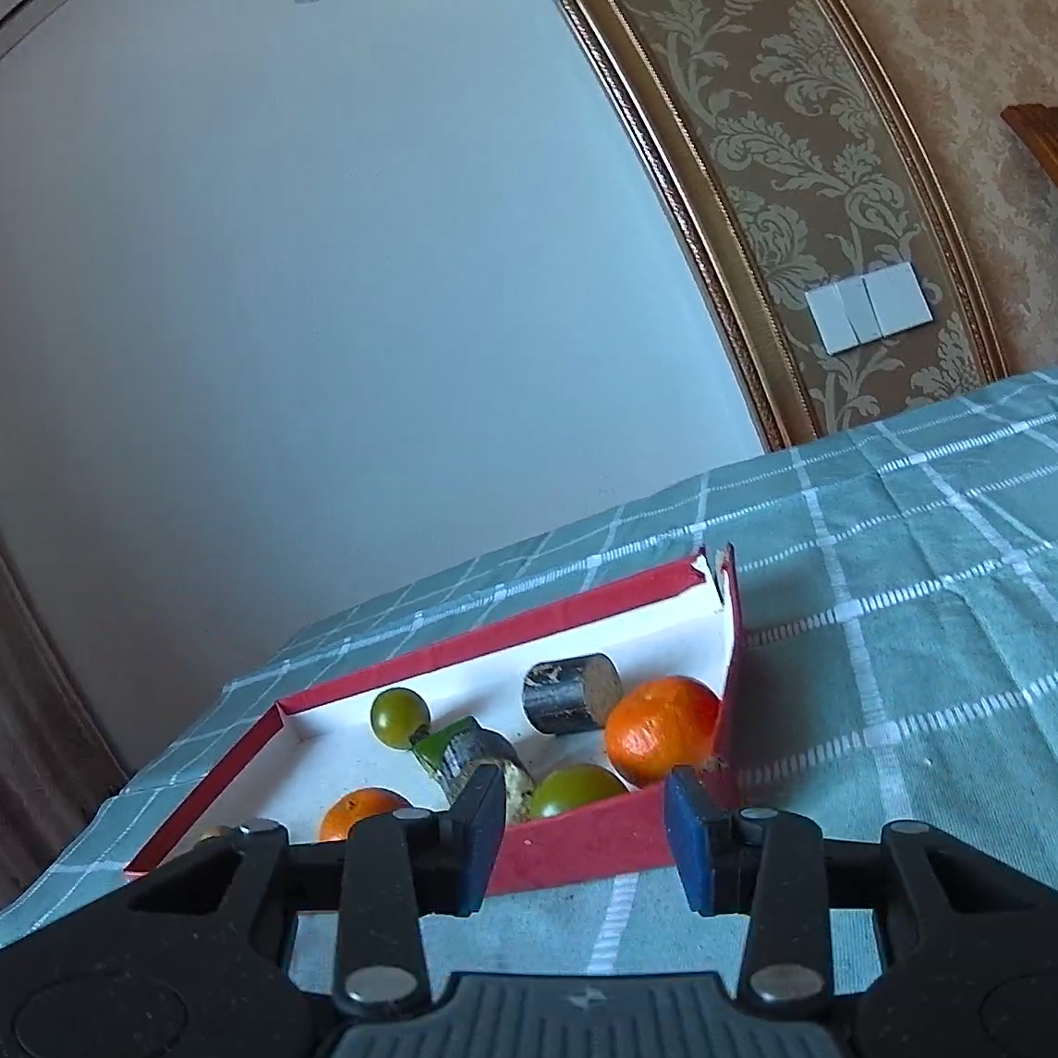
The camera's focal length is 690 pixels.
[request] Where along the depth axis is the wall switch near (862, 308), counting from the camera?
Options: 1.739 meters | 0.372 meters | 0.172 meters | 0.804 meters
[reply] 0.804 meters
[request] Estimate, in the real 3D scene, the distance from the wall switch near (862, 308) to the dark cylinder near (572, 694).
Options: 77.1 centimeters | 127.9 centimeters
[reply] 77.1 centimeters
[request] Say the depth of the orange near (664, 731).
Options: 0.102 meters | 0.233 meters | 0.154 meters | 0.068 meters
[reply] 0.233 meters
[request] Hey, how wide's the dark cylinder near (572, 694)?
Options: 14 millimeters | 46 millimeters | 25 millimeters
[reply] 46 millimeters
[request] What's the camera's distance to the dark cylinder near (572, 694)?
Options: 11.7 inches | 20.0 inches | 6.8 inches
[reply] 11.7 inches
